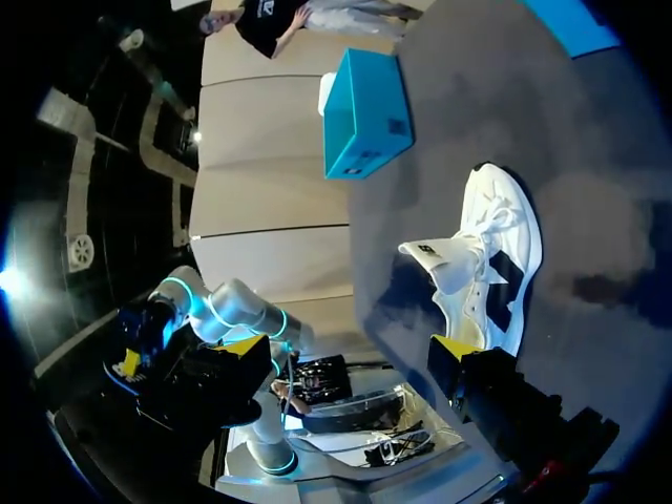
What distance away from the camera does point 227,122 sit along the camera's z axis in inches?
56.42

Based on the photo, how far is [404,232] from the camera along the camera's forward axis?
0.546m

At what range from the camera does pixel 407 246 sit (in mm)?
208

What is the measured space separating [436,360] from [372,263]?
2.279 feet

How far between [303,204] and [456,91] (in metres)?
1.548

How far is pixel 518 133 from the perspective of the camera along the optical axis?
0.197 m

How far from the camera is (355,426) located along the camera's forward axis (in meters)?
2.414

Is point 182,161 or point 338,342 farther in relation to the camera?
point 182,161

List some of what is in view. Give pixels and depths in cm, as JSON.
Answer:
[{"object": "white shoe", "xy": [483, 264], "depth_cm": 20.6}]

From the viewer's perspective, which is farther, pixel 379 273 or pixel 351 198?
pixel 351 198

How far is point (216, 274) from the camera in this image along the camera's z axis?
5.469ft

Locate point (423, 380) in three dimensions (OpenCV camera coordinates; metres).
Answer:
(0.189, 0.314, 0.485)

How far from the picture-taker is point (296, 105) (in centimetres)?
155.6

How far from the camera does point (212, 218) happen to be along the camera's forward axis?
58.89 inches

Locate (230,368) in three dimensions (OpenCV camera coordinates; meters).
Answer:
(-0.045, 0.041, 0.067)

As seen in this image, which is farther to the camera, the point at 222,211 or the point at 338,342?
the point at 338,342

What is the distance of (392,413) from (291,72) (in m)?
3.911

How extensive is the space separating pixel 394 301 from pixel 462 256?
45.2 cm
